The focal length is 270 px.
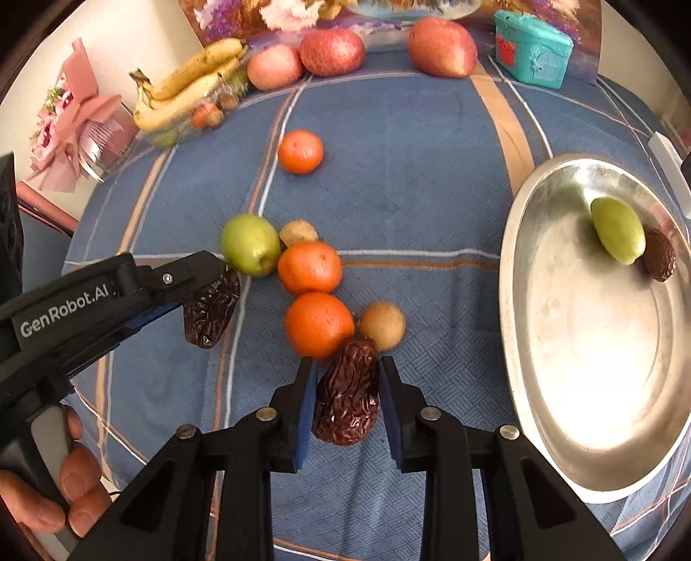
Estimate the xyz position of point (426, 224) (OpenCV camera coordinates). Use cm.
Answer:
(5.0, -4.5, 15.4)

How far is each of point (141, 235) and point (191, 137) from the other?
152 millimetres

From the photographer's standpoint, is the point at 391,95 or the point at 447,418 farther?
the point at 391,95

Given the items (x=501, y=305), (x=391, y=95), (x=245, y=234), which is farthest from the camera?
(x=391, y=95)

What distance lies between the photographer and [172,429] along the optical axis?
0.16m

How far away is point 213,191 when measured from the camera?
217 millimetres

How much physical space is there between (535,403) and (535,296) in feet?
0.20

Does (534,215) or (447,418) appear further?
(534,215)

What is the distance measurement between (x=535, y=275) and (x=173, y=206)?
32.8cm

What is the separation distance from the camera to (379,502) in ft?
0.39

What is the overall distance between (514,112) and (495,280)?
0.16 meters

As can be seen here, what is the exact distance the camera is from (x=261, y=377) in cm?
15.7

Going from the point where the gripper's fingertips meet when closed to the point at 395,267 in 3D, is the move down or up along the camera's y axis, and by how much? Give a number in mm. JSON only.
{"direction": "up", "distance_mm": 54}

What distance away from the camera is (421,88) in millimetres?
186

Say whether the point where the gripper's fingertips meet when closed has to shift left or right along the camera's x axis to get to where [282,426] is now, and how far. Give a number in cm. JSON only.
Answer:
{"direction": "left", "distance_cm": 2.0}

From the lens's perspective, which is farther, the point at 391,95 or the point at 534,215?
the point at 391,95

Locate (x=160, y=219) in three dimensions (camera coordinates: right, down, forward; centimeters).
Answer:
(-20.5, -8.6, 23.5)

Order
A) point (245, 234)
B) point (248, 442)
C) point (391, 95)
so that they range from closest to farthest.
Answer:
point (248, 442) < point (245, 234) < point (391, 95)

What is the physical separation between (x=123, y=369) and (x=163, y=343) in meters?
0.09

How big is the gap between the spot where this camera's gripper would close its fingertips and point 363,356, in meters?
0.02

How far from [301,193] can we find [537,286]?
0.570 ft

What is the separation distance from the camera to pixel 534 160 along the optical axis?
0.14 metres

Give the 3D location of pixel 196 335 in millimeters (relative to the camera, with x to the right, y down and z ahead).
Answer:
(-87, 23, 138)

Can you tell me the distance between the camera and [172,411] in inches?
6.62

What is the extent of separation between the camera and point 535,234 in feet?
0.41

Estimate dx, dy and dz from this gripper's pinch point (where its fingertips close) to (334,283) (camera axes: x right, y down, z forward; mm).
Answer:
(-7, -43, 15)

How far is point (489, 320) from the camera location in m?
0.13
